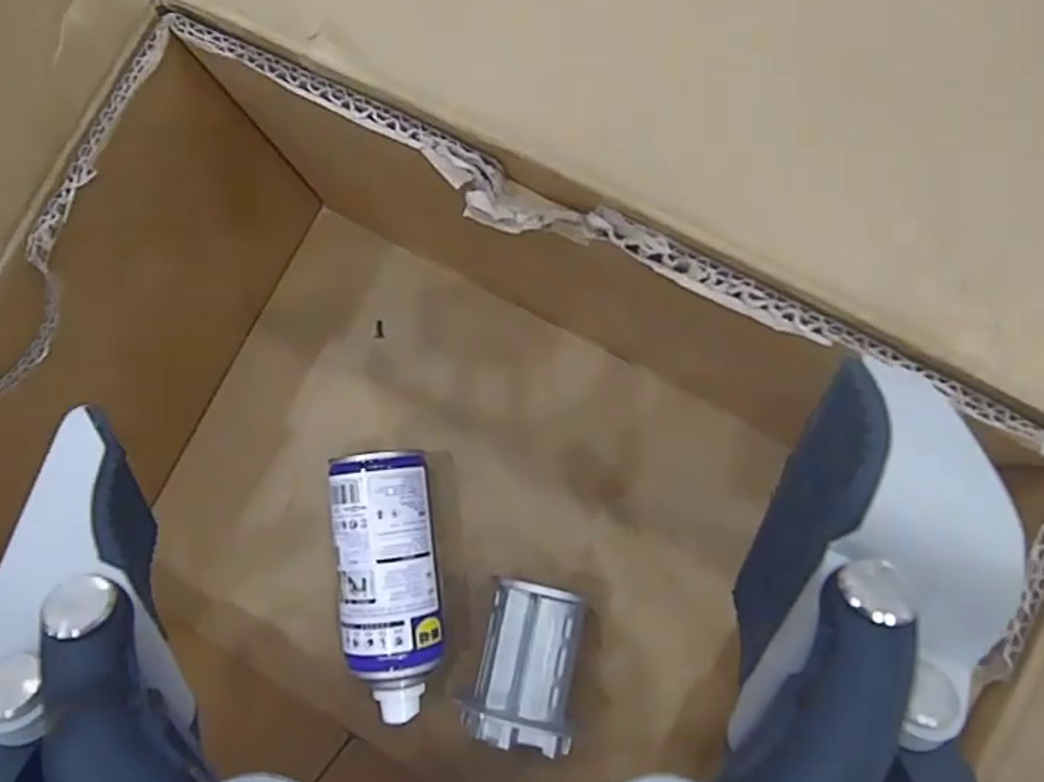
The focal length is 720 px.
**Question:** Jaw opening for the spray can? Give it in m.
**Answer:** Probably around 0.044 meters.

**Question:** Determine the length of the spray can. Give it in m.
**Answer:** About 0.114 meters, I think.

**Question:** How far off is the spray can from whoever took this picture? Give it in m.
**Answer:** 0.301 meters.

